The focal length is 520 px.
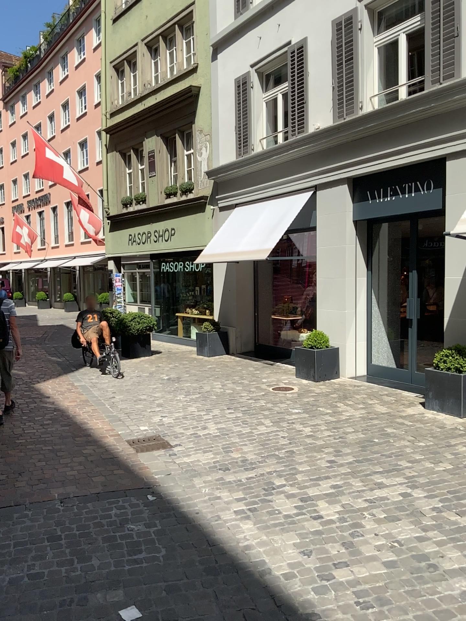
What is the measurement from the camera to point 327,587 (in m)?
2.79

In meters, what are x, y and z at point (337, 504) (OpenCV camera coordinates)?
(0.75, 1.41, 3.73)

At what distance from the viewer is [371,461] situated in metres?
4.51

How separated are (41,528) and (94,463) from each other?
1.24 meters

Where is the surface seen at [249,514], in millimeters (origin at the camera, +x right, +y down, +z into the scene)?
(111, 1428, 3592)

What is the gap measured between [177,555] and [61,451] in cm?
230

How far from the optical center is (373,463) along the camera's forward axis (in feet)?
14.6

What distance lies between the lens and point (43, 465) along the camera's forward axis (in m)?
4.58

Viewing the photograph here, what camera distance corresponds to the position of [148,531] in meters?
3.36

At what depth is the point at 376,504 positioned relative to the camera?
372 cm

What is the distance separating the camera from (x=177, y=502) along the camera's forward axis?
381 centimetres

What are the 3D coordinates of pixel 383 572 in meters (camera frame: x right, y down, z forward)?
(0.84, 1.49, 2.91)

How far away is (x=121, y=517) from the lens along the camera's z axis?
11.7 ft

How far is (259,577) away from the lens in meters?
2.88
